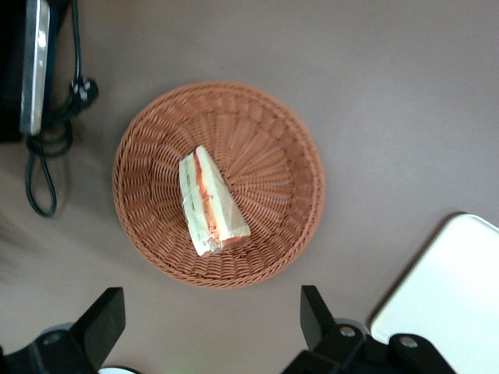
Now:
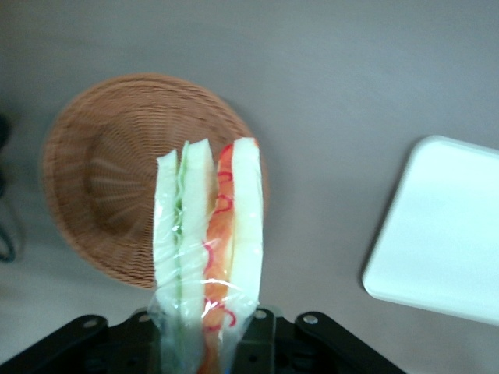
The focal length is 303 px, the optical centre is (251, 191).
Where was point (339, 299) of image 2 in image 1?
hidden
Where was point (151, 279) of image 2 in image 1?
[183, 270]
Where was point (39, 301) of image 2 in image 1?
[58, 263]
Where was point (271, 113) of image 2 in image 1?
[337, 151]
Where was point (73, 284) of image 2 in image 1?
[98, 255]
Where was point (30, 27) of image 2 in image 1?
[152, 16]
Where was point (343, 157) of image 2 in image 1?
[386, 207]
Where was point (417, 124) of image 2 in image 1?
[457, 197]
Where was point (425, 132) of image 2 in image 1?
[462, 205]
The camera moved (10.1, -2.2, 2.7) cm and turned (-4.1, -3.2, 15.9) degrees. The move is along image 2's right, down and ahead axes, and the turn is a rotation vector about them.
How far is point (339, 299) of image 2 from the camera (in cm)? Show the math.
Match in image 1: hidden, so can't triangulate
Estimated depth ≈ 50.3 cm
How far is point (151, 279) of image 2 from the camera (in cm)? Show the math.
Match in image 1: (183, 270)
Lens distortion: small
Without the rotation = (183, 270) rotated by (4.1, 3.2, -15.9) degrees = (222, 260)
Shift in x = 222 − 151 = 71 px
Pixels from centre = 222 − 251 = -29 px
Depth = (focal length × move right − pixels from centre × move ahead) ÷ shift = (303 × 10.1 − (-29) × 2.7) ÷ 71 = (3060.3 − (-78.3)) ÷ 71 = 3138.6 ÷ 71 = 44.2 cm
